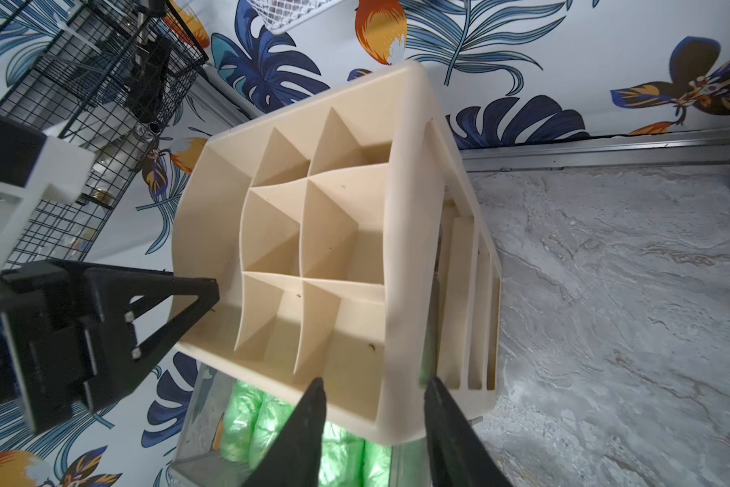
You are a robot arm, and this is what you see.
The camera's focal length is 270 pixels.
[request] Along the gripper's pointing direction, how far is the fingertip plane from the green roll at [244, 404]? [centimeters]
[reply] Something like 7.3 centimeters.
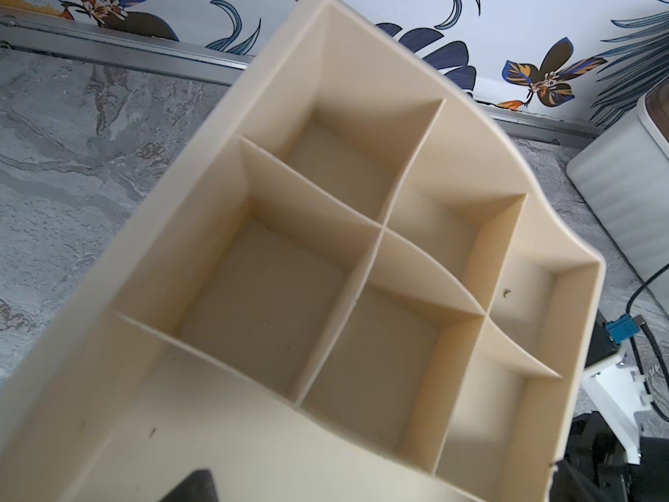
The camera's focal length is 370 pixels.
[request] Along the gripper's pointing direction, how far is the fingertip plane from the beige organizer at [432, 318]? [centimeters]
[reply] Something like 7.2 centimeters.
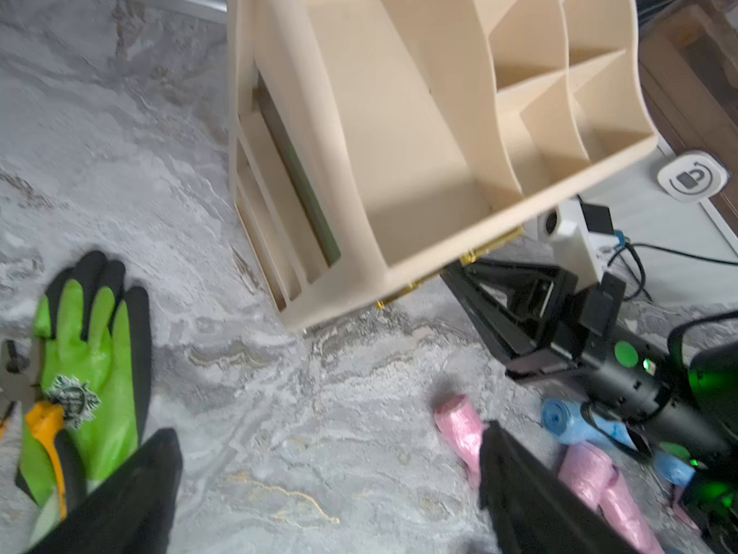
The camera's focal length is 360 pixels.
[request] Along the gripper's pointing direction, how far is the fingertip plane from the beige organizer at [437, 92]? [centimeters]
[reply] Something like 14.8 centimeters.
